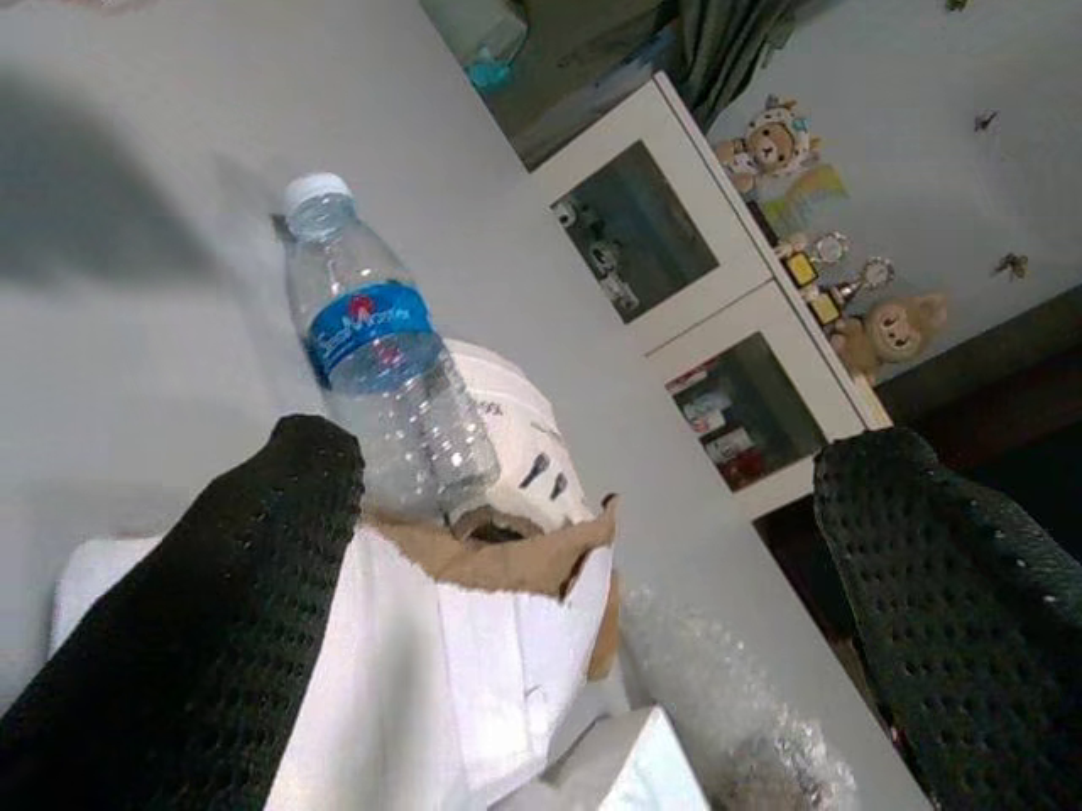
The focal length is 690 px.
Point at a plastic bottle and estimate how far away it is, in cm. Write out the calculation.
Position in the image: (381, 397)
Endpoints: (307, 178), (451, 523)
Span in pixels = √((451 - 307)² + (523 - 178)²) = 374 px
Real span ≈ 15.9 cm
Distance from the camera = focal length · real span / span in pixels = 690 · 15.9 / 374 = 29.3 cm
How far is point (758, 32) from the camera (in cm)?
118.9
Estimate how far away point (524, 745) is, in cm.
25.0
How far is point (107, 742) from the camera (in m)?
0.051
